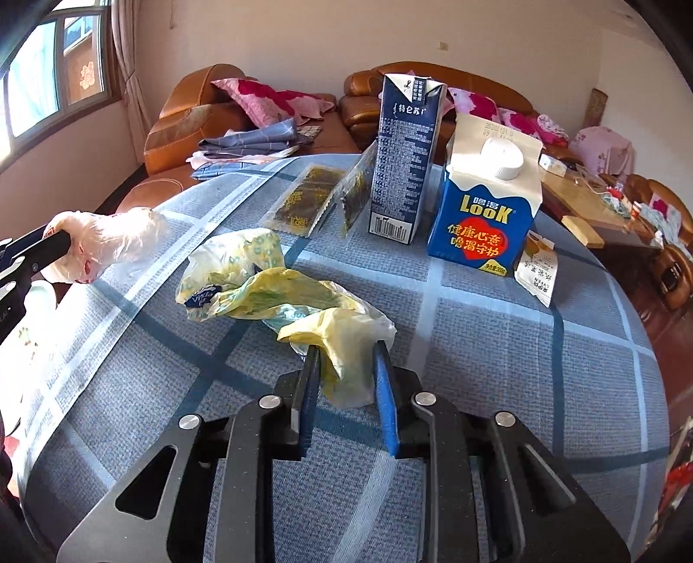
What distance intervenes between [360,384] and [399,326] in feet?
0.20

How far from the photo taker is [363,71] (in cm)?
176.2

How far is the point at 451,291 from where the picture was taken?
17.4 centimetres

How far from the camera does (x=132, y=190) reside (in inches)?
30.64

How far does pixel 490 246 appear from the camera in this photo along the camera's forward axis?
0.585 feet

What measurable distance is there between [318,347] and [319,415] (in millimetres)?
42

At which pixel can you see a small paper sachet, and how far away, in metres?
(537, 272), 0.172 metres

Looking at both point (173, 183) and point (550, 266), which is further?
point (173, 183)

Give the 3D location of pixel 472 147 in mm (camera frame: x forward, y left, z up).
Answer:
(148, -87, 92)

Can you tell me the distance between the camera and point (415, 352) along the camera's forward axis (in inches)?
5.70

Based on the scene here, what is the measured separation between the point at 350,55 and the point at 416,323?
2.58 meters

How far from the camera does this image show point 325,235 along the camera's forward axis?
0.702 feet

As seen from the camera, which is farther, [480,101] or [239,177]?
[480,101]

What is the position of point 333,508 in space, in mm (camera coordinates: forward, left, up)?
(88, 4, -100)

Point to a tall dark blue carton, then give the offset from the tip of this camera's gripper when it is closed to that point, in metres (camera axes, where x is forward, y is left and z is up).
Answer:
(407, 160), offset (0.036, -0.043, 0.121)

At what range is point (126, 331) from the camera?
0.458ft

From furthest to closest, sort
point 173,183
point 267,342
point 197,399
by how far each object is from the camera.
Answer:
point 173,183 → point 267,342 → point 197,399

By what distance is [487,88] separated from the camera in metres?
1.70

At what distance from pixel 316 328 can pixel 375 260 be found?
10.4cm

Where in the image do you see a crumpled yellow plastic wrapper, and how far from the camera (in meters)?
(259, 282), 0.124 meters

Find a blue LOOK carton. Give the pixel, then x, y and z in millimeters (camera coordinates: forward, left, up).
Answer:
[484,208], at (161, -98, 53)
